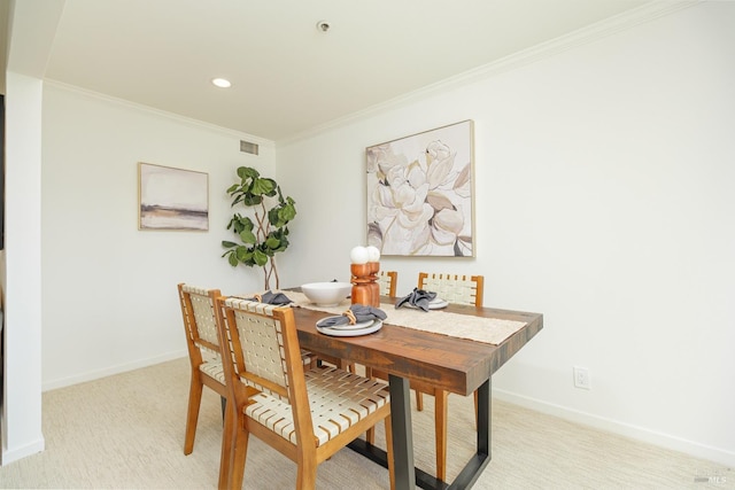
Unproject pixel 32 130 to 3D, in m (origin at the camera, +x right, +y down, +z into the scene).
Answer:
(-1.81, -0.62, 1.83)

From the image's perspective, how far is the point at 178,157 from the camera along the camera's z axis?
132 inches

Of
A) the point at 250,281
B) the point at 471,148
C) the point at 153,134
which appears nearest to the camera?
the point at 471,148

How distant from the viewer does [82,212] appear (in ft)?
9.11

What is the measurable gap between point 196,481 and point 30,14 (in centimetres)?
211

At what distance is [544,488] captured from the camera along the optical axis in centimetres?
154

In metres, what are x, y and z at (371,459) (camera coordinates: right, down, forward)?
(0.02, 1.11, 1.75)

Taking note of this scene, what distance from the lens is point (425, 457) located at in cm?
179

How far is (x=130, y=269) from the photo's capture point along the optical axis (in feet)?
10.0

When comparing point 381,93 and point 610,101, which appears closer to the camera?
point 610,101

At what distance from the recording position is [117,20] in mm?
1900

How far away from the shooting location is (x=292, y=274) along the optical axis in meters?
4.05

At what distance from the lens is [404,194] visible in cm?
290

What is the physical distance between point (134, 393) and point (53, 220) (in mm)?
1489

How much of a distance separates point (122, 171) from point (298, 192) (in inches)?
65.6

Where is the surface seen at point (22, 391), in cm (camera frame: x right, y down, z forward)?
(-185, 79, 181)

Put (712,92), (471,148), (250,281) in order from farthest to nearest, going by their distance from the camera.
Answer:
(250,281) > (471,148) > (712,92)

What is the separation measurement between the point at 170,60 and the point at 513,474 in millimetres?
3229

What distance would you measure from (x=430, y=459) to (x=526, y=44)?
2551 mm

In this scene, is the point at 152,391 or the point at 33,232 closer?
the point at 33,232

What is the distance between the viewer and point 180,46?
216 cm

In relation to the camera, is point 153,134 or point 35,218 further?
point 153,134

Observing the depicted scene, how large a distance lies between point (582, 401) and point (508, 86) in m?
2.14
